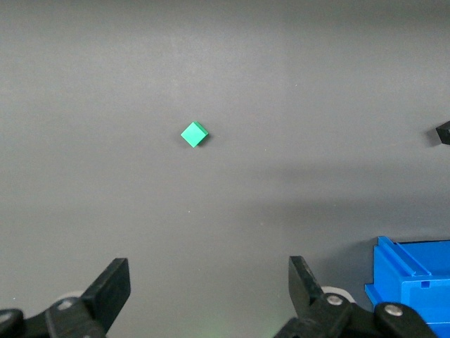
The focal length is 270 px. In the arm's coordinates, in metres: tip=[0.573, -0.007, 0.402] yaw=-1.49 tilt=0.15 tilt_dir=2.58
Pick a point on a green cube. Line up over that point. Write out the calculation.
Green cube: pixel (194, 134)
Spot straight below the gripper: (240, 161)
Gap right in the picture ≈ -0.086 m
Gap up in the picture ≈ 0.058 m
Picture right, in the arm's axes = (cos(yaw), sin(yaw)) = (cos(-1.49), sin(-1.49)) = (0.081, -0.997)
Picture up, in the arm's axes = (-sin(yaw), cos(yaw)) = (0.997, 0.081)
Move = gap right × picture right + gap up × picture up = -0.086 × (0.081, -0.997) + 0.058 × (0.997, 0.081) = (0.051, 0.090) m
Target = tip + move = (0.573, -0.007) + (0.051, 0.090) = (0.624, 0.083) m
Distance to move = √(0.051² + 0.090²) = 0.103 m
Already lined up (within 0.02 m)? 0.103 ≥ 0.02, so no
